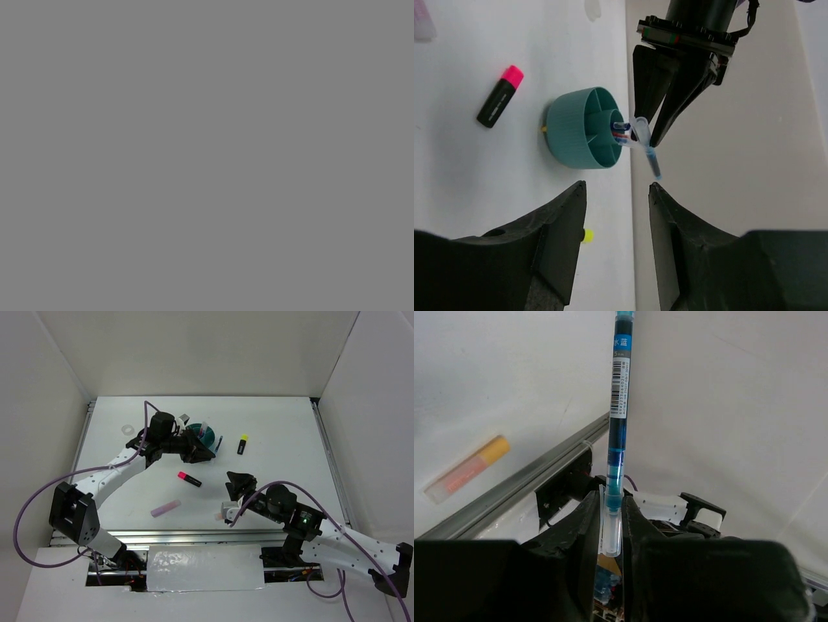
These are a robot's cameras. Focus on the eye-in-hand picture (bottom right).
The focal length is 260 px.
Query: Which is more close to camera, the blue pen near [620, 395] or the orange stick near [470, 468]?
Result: The blue pen
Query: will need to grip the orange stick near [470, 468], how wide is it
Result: 2.5 centimetres
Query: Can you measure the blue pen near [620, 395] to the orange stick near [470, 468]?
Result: 27.5 centimetres
